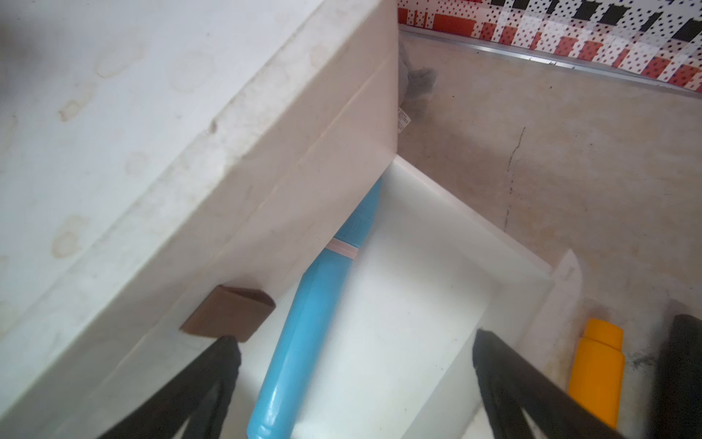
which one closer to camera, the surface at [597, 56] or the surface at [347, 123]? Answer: Going with the surface at [347, 123].
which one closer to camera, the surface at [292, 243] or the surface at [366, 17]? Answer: Going with the surface at [366, 17].
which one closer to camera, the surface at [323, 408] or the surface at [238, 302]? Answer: Going with the surface at [238, 302].
